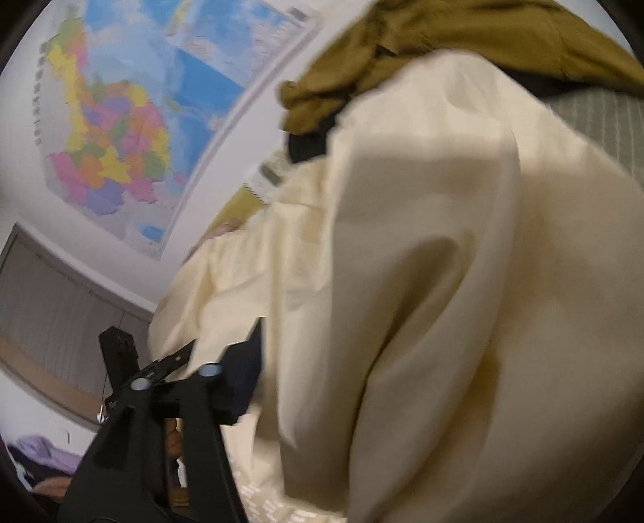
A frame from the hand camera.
Depth of the spot at [147, 144] from the viewer? (Unit: inches) 14.6
Order the spot at [162, 110] and the spot at [157, 232] by distance to the camera: which is closest? spot at [162, 110]
farther from camera: the wall at [231, 144] or the spot at [156, 289]? spot at [156, 289]
How far does the spot at [264, 68] lie from the point of view of this shot? (Unit: inches) 10.5
Give the depth of the spot at [230, 68] relative to the camera. (Unit: inches) 10.3
depth from camera for the spot at [218, 225]
(Unit: inches) 22.2
Distance of the spot at [264, 68] relative to the wall at [231, 144]? (Unit: inches) 6.2
Please estimate how far the spot at [230, 68] lies from the spot at [157, 232]. (Unit: inches) 22.0
